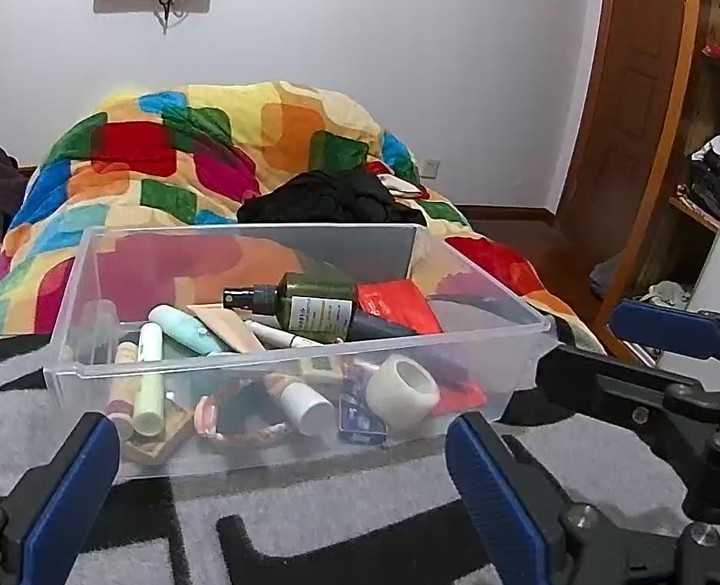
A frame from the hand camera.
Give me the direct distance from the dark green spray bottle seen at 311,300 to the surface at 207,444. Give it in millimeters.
Approximately 139 mm.
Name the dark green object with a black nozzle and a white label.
A spray bottle
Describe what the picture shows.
A clear plastic bin filled with bottles, tubes and other small items sits on a gray and black fabric surface, with a colorful blanket behind it and black and blue gripper jaws in the foreground.
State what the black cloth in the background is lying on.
The black cloth is lying on the colorful patterned blanket.
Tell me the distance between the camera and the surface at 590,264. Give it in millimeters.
Approximately 2183 mm.
